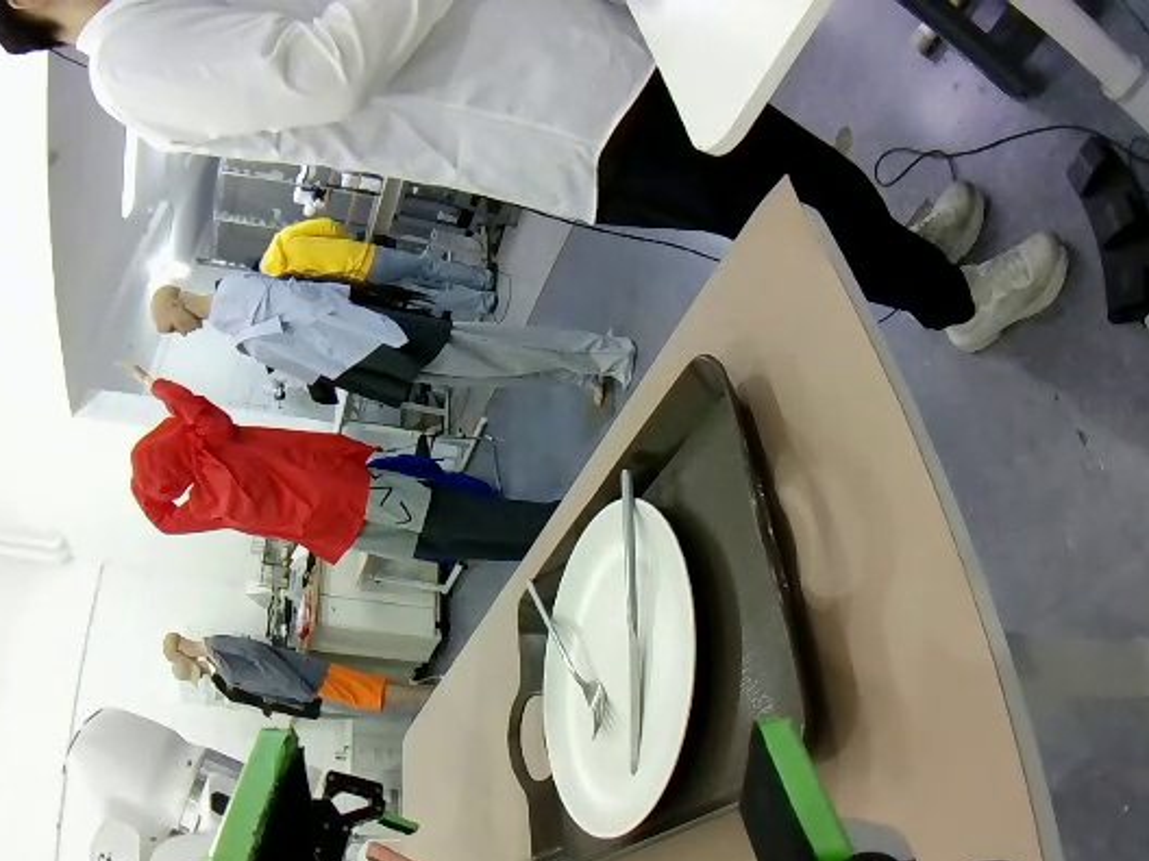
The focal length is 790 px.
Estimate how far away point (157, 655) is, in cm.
512.1
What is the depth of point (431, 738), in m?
1.165
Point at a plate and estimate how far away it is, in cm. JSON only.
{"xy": [616, 677], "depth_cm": 60.2}
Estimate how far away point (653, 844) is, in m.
0.531
